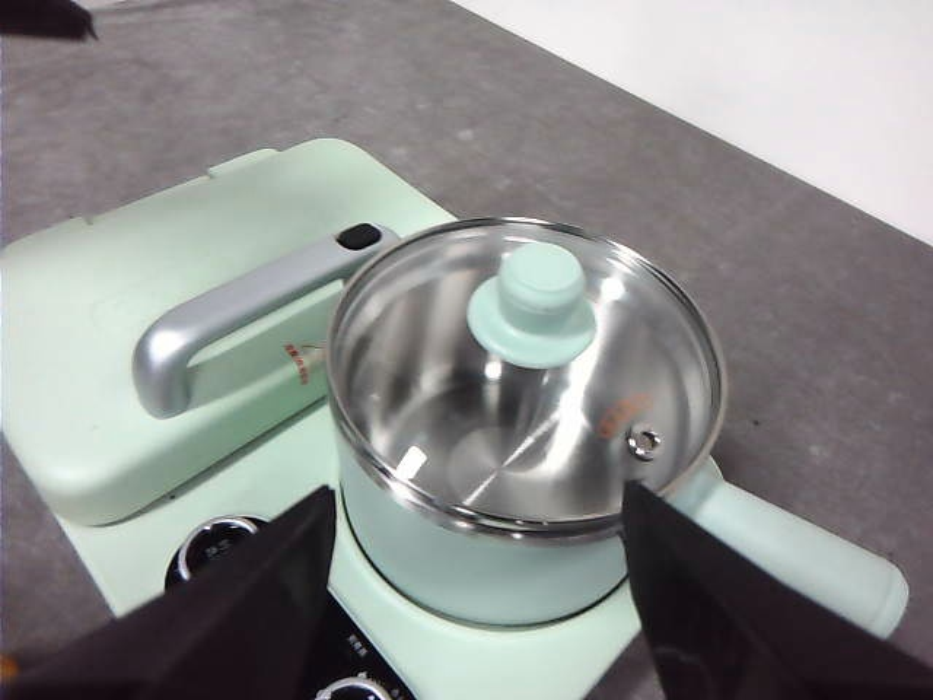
Along the hand's own axes, what displacement gets it to the lid knob? Answer in a sentence. Expressed in the hand's own frame, the displacement to the lid knob is 1.7 cm right, 0.0 cm up and 11.3 cm forward.
